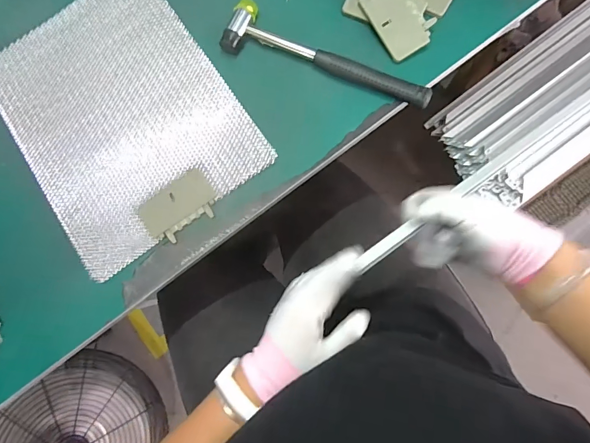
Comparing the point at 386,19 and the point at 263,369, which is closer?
the point at 263,369

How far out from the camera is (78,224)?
0.421 metres

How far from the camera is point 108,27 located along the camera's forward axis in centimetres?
45.7

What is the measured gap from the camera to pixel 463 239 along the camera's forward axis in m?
0.380

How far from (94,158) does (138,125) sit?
66 millimetres

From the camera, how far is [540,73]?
0.591m

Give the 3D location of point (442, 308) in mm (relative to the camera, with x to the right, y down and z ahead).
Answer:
(188, 112, 511)

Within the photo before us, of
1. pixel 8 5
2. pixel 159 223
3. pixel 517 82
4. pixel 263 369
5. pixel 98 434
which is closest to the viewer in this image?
pixel 263 369

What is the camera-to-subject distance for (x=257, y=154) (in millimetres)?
430

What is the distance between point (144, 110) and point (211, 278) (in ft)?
1.015

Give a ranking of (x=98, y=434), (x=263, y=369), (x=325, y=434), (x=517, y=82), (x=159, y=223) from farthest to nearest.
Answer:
1. (x=98, y=434)
2. (x=517, y=82)
3. (x=159, y=223)
4. (x=263, y=369)
5. (x=325, y=434)

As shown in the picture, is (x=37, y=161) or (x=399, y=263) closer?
(x=37, y=161)

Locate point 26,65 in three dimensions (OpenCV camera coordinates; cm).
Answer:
(-33.7, -19.6, 45.3)

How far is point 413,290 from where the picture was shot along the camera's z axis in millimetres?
519

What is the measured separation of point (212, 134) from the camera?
43.7 cm

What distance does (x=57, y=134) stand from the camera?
0.441 metres

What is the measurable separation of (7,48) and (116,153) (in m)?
0.208

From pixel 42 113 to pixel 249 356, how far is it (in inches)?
15.06

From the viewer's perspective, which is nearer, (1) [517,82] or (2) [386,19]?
(2) [386,19]

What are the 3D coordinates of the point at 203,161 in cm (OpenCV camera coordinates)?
(-10.7, -6.9, 43.5)

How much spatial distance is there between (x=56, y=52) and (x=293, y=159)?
1.084ft

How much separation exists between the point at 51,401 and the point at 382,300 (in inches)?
31.03

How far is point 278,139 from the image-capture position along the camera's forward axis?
16.93 inches
